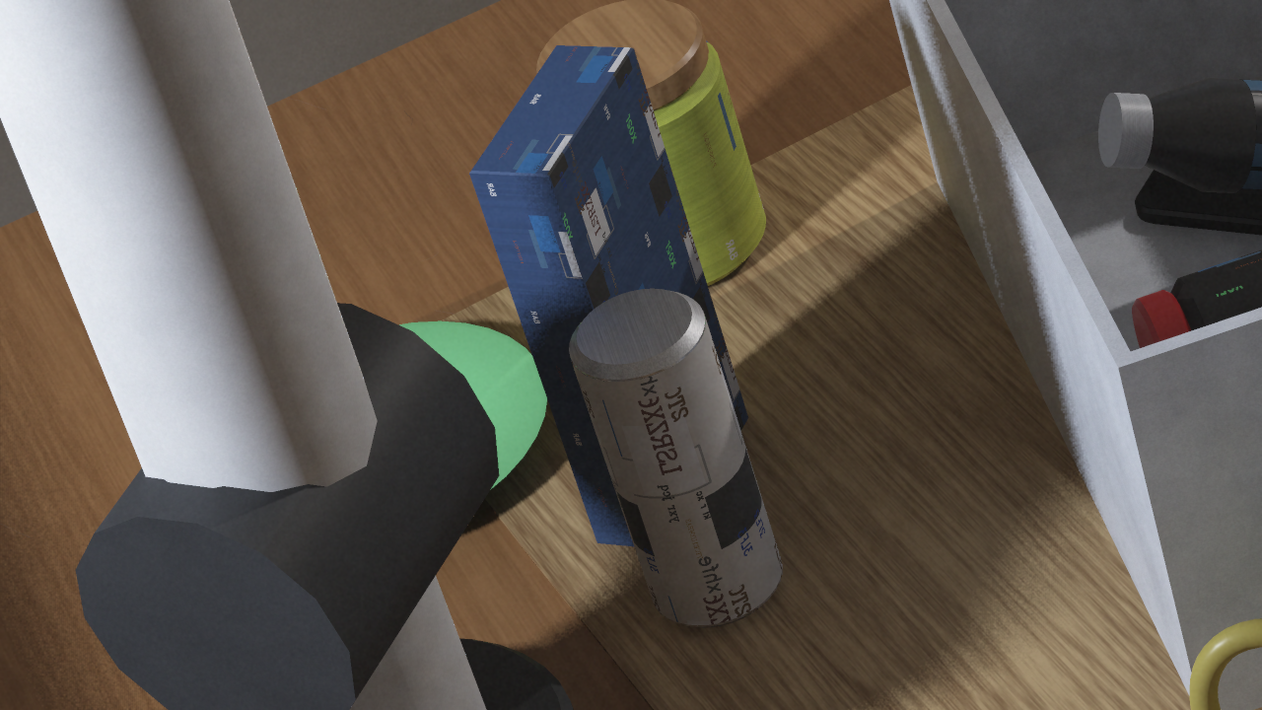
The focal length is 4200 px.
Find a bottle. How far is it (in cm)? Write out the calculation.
Position in the image: (1189, 134)
Edge pixels: (1180, 88), (1180, 180)
Size in the image = 180 - 88 = 92 px
Physical size ≈ 3.7 cm
Depth = focal length · physical size / size in the image = 4200 · 3.7 / 92 = 168.9 cm
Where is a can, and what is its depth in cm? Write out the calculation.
Position in the image: (676, 457)
Edge pixels: (623, 294), (732, 622)
Size in the image = √((732 - 623)² + (622 - 294)²) = 346 px
Physical size ≈ 13.9 cm
Depth = focal length · physical size / size in the image = 4200 · 13.9 / 346 = 168.7 cm
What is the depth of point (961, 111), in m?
1.64
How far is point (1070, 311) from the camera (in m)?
1.51
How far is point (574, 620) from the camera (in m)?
1.67
